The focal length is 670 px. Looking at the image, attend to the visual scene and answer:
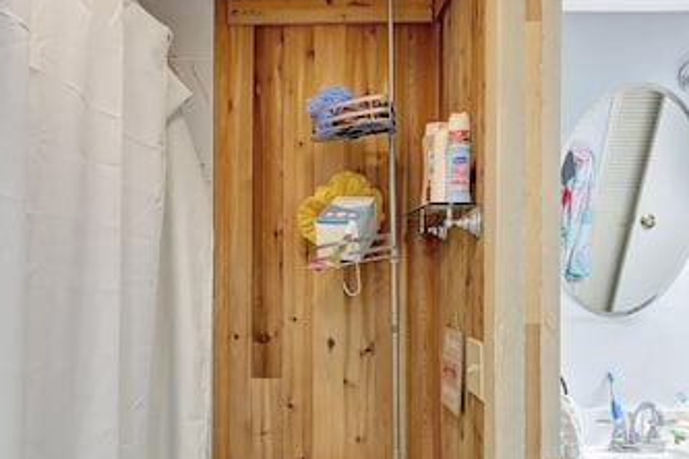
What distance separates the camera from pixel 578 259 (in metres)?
2.02

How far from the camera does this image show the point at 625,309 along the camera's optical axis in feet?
6.55

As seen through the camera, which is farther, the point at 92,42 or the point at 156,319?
the point at 156,319

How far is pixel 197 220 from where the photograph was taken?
75.3 inches

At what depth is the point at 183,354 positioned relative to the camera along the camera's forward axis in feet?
5.87

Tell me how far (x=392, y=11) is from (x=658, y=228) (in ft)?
3.33

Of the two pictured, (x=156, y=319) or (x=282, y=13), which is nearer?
(x=156, y=319)

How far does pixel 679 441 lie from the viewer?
185cm

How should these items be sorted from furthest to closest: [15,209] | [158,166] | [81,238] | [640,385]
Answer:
[640,385] → [158,166] → [81,238] → [15,209]

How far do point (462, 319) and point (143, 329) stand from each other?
784 mm

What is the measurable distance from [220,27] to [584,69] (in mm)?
1104

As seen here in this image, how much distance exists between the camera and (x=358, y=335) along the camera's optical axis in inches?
80.5

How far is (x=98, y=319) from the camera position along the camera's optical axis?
1229 millimetres

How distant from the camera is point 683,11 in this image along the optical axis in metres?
2.07

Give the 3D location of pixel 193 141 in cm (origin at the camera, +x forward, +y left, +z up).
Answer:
(206, 47, 27)

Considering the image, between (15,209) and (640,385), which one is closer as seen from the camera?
(15,209)

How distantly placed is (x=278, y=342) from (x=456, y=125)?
880 millimetres

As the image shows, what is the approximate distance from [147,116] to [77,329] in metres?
0.60

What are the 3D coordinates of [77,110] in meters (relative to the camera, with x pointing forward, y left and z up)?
(1.17, 0.47, 0.21)

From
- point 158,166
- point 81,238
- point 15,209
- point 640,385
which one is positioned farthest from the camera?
point 640,385

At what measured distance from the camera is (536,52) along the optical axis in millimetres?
1393

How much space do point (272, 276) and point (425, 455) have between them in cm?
72

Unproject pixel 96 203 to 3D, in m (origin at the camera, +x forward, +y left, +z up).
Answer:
(1.25, 0.47, 0.05)
